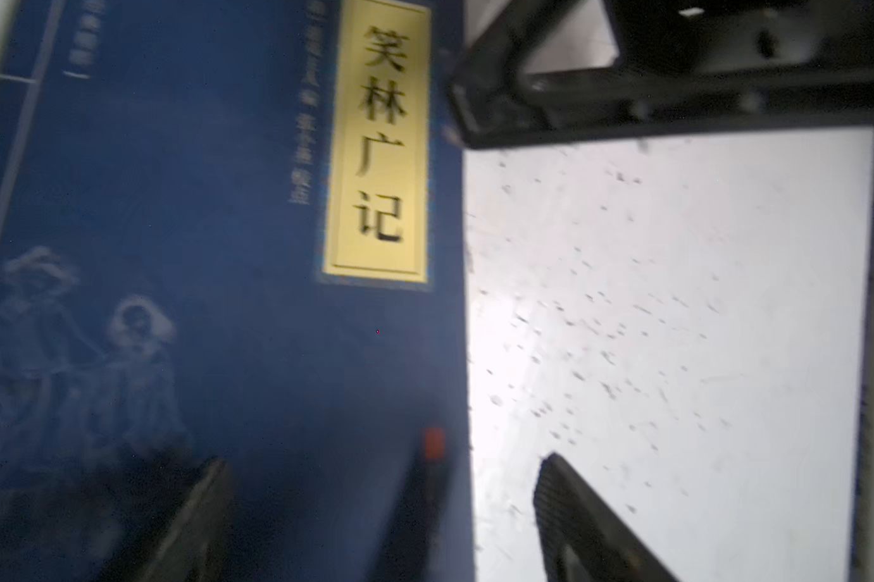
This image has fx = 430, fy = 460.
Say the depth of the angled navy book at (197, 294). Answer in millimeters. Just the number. 110
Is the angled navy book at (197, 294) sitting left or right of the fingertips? left
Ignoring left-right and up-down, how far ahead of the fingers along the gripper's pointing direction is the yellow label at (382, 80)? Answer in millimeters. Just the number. 83
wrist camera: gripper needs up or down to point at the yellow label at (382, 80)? up
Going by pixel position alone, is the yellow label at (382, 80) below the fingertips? no
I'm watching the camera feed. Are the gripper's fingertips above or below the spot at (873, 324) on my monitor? below
